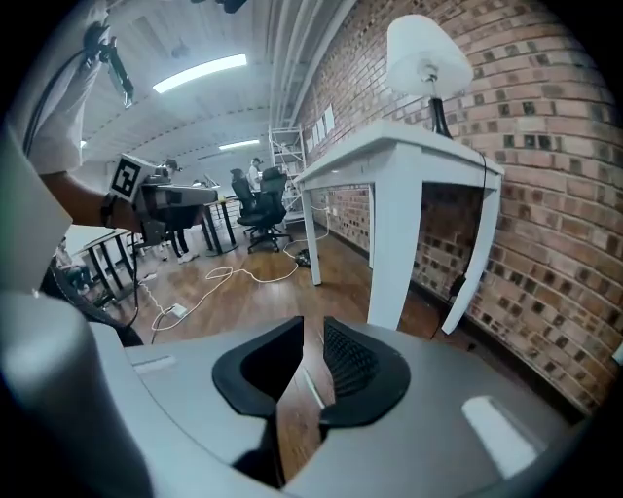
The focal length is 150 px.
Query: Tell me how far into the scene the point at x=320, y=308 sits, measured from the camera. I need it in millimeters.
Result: approximately 854 millimeters
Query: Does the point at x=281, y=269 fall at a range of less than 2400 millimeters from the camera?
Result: yes
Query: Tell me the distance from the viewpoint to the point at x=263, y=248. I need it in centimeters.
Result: approximately 196.4 centimeters
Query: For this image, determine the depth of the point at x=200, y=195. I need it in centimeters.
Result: approximately 20.9 centimeters
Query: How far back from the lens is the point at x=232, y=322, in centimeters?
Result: approximately 79.0 centimeters
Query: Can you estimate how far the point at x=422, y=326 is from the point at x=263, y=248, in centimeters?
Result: approximately 189.7 centimeters
